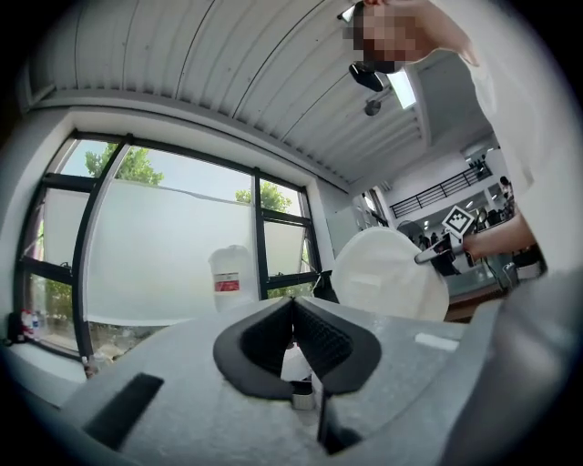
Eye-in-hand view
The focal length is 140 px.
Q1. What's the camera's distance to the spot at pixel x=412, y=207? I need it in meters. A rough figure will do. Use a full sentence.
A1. From the look of it, the spot at pixel x=412, y=207 is 6.5 metres from the camera.

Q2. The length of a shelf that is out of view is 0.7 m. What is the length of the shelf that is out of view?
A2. The shelf is 0.7 m long.

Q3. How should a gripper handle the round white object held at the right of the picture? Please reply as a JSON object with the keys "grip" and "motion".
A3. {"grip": "Hold it firmly by the rim without squeezing too hard", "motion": "Move it slowly and keep it clear of nearby objects"}

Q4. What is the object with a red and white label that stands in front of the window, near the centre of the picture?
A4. It is a translucent white plastic container.

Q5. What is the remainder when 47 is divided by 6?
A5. The remainder is 5.

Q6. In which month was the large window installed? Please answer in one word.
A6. Unknown

